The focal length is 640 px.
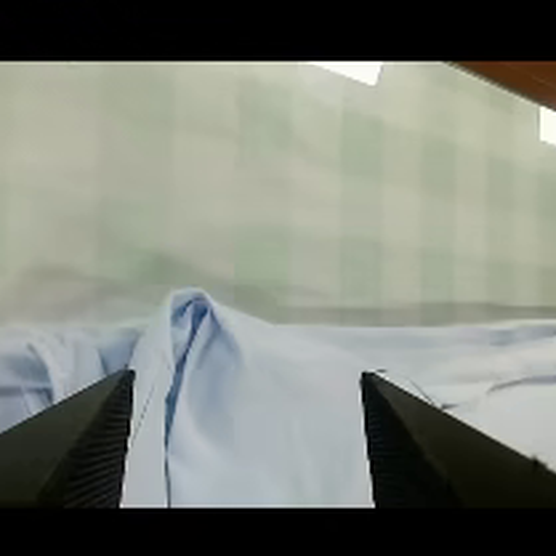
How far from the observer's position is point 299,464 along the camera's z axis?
1.171 feet

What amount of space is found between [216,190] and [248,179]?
22 mm

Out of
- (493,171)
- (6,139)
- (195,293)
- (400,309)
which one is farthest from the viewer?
(493,171)

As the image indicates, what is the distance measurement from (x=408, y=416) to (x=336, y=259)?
0.286 m

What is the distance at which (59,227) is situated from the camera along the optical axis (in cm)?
27.7

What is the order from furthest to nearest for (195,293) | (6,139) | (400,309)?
(400,309)
(195,293)
(6,139)

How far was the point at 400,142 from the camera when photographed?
0.424 meters

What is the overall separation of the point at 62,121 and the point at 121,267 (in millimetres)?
69

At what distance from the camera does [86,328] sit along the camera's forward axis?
282 mm

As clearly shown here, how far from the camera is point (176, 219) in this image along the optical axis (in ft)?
1.032

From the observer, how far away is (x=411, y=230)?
42.7cm

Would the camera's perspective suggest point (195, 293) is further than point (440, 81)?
No

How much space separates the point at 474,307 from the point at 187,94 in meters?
0.264

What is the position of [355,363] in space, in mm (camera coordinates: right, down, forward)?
(47, 52, 389)

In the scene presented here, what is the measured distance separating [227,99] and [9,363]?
17.2 cm

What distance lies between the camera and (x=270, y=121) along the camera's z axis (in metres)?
0.355

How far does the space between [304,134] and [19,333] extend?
19.5cm

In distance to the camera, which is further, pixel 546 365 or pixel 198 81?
pixel 546 365

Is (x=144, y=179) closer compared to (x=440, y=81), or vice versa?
(x=144, y=179)

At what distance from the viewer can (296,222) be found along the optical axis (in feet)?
1.194

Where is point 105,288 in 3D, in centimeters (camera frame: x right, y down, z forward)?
(-7.9, 0.5, 28.9)

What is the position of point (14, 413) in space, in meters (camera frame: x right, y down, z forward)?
(-0.109, 0.056, 0.260)

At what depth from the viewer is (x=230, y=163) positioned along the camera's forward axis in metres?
0.336
